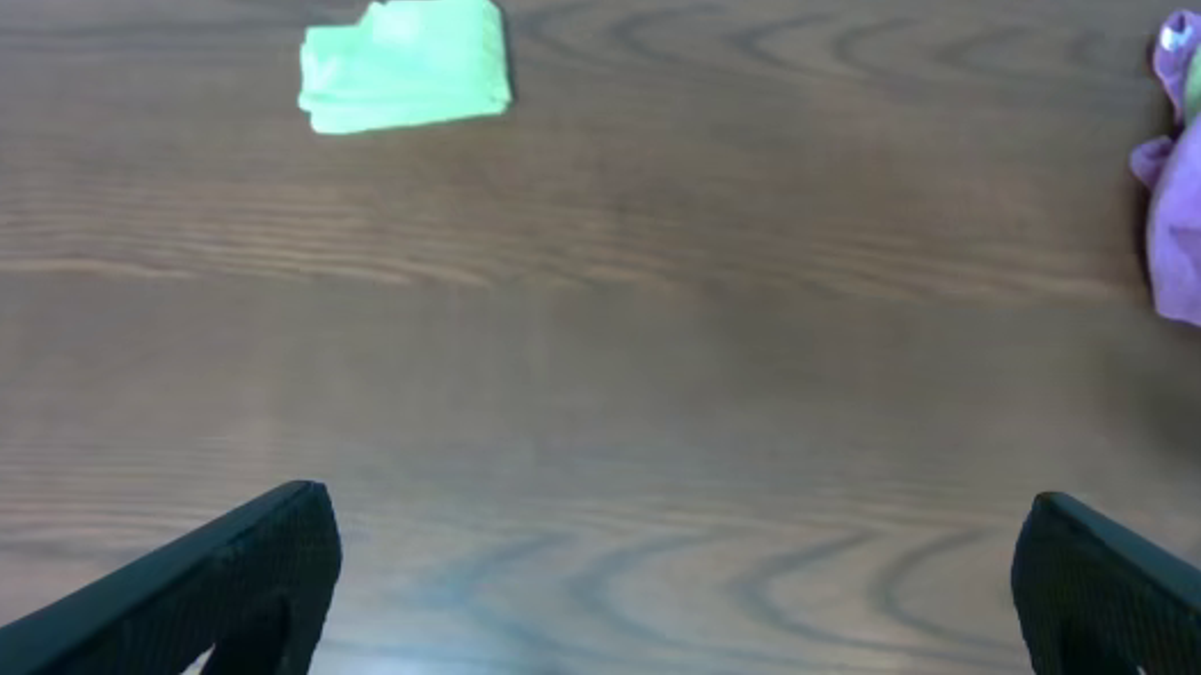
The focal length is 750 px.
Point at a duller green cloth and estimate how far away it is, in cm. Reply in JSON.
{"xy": [403, 69], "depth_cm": 60.3}
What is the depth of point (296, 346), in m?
0.546
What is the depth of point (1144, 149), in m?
0.675
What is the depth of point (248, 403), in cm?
52.8
